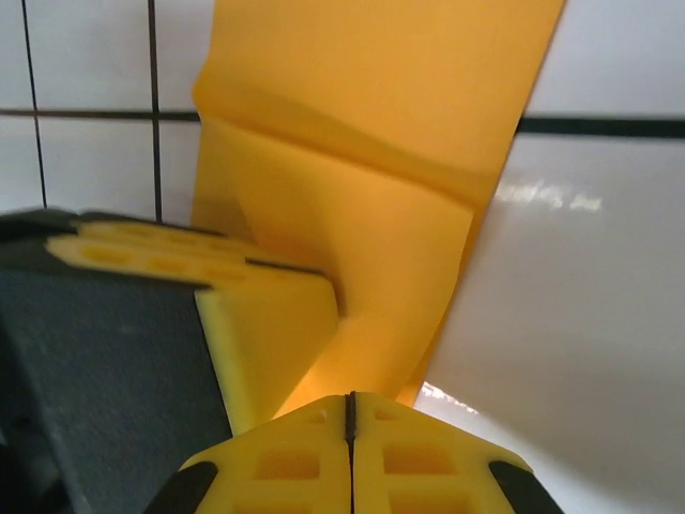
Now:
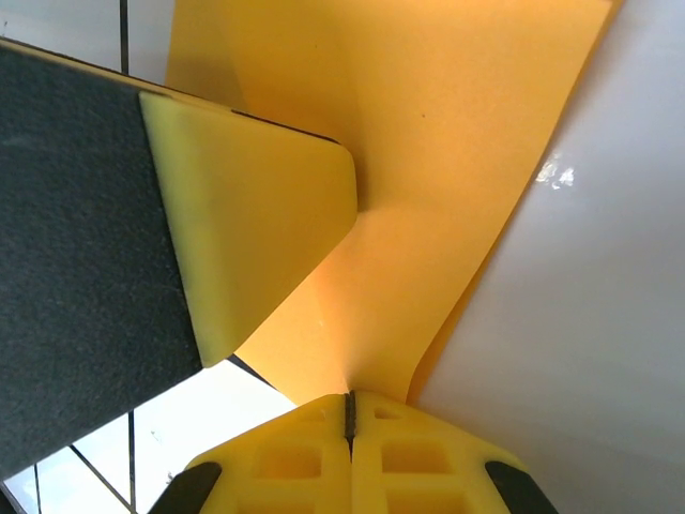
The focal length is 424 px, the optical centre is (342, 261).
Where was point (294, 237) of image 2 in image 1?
[294, 347]
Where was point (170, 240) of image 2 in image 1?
[215, 367]
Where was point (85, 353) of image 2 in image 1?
[164, 443]
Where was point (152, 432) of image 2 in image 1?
hidden
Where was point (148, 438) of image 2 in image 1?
hidden
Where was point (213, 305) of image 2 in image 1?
[243, 404]
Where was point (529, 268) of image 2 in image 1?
[462, 354]
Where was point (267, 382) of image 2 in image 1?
hidden
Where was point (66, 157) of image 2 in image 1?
[154, 328]
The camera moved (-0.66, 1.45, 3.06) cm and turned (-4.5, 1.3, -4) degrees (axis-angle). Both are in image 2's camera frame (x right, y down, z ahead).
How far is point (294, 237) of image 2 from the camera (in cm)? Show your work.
In image 1: (294, 347)
Lens distortion: small
Corrected for the turn = (294, 347) rotated by (4.5, -1.3, 4) degrees = (280, 309)
Parallax in y = 309 - 237 = 72 px
Pixels from centre = 309 - 261 = 48 px
Depth = (focal length * move down - pixels from centre * move ahead) / parallax = (424 * 1.45 - 48 * 3.06) / 72 = (614.8 - 146.88) / 72 = 467.92 / 72 = 6.5 cm
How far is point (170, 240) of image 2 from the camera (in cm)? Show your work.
In image 1: (215, 367)
Lens distortion: small
Corrected for the turn = (215, 367) rotated by (4.5, -1.3, 4) degrees = (201, 324)
Parallax in y = 324 - 240 = 84 px
Pixels from centre = 324 - 261 = 63 px
Depth = (focal length * move down - pixels from centre * move ahead) / parallax = (424 * 1.45 - 63 * 3.06) / 84 = (614.8 - 192.78) / 84 = 422.02 / 84 = 5.0 cm
